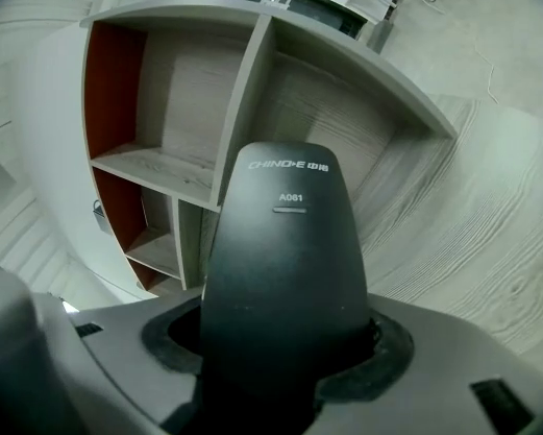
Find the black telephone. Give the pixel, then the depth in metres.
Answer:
(285,243), 0.089 metres

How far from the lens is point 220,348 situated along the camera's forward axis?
67mm

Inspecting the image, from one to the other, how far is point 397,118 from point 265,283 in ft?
1.141

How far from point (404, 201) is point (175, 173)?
0.392 metres

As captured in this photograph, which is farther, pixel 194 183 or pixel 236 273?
pixel 194 183

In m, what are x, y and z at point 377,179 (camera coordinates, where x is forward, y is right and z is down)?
(0.276, 0.216, -0.075)

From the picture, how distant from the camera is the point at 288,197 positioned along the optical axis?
0.100m

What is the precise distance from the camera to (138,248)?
1.338 ft

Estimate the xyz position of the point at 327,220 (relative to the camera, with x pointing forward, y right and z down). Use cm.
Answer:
(9.4, 3.5, 0.2)

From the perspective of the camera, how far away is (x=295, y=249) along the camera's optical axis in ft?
0.287

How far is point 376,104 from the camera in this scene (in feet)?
0.693

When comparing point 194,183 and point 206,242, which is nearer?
point 194,183

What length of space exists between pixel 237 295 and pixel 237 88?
182 millimetres

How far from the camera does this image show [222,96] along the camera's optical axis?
0.783 ft

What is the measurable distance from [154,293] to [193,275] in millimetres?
288

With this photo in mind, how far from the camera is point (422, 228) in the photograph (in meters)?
0.162

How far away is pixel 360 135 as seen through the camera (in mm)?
259

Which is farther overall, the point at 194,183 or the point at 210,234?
the point at 210,234
